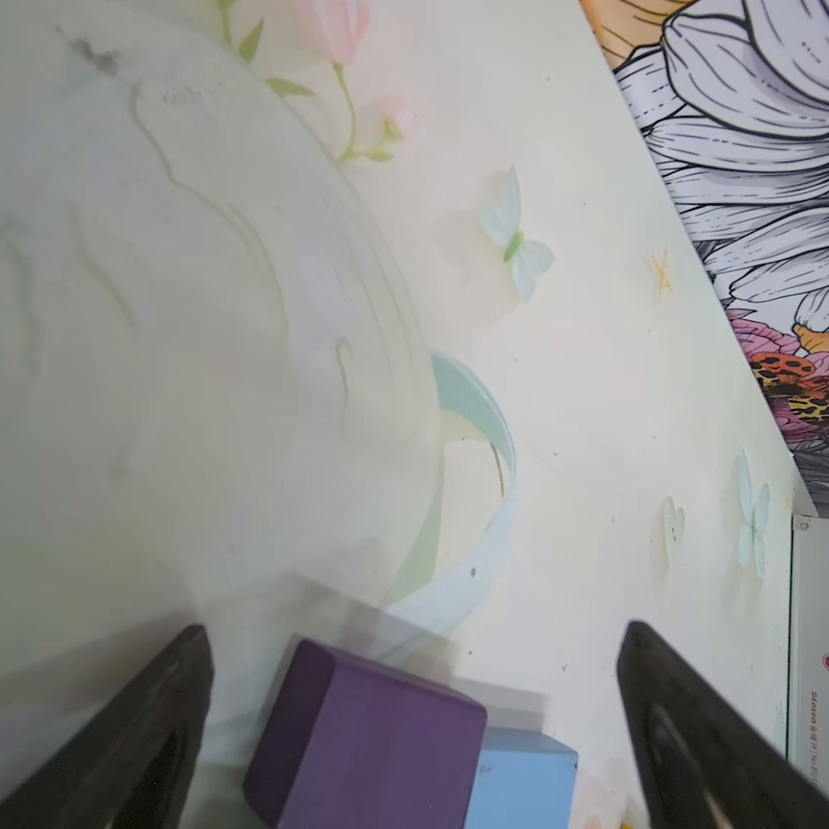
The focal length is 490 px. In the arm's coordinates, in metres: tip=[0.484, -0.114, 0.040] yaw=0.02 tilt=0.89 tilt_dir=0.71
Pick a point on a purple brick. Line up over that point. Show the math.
Purple brick: pixel (367, 733)
Going straight down, the gripper lands at: (328, 604)
Error right in the image ≈ 0.001 m
Error up in the image ≈ -0.022 m
Image right, in the arm's axes = (cos(yaw), sin(yaw)) = (cos(0.02), sin(0.02)) = (1.000, 0.020)
Image up, in the arm's axes = (-sin(yaw), cos(yaw)) = (-0.020, 1.000)
Move = error right * image right + error up * image up = 0.001 * (1.000, 0.020) + (-0.022) * (-0.020, 1.000) = (0.001, -0.022) m
Goal = tip + move = (0.484, -0.114) + (0.001, -0.022) = (0.485, -0.136) m
Length of the move = sqrt(0.001^2 + (-0.022)^2) = 0.022 m
Already lined up (within 0.02 m)? 0.022 >= 0.02, so no
